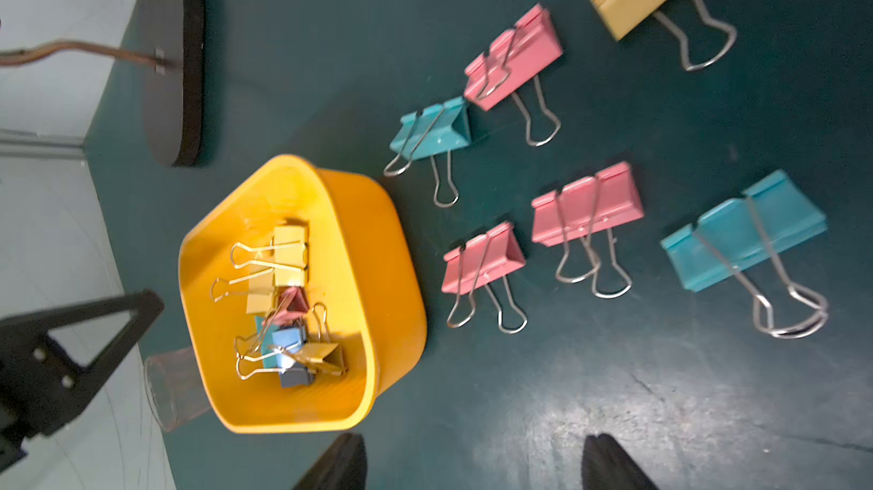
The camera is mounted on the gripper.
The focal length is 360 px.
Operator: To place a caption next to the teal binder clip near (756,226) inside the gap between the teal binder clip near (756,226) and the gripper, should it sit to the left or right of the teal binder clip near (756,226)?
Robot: left
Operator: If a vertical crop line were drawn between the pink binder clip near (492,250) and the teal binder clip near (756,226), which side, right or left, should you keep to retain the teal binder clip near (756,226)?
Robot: right
